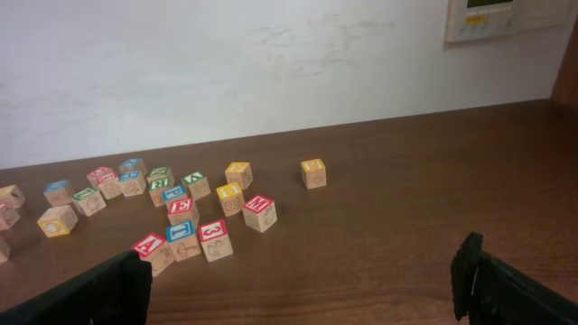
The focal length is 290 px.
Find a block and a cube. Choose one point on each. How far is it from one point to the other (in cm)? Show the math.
Block: pixel (215, 242), depth ≈ 32.4 cm
Cube: pixel (59, 219), depth ≈ 39.8 cm
Difference in the image plane ≈ 23.4 cm
Depth difference = 39.8 - 32.4 = 7.4 cm
Straight-line distance = √(difference in the image plane² + depth difference²) = √(23.4² + 7.4²) = 24.5 cm
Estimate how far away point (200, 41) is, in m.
0.536
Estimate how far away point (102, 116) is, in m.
0.597
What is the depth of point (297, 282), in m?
0.295
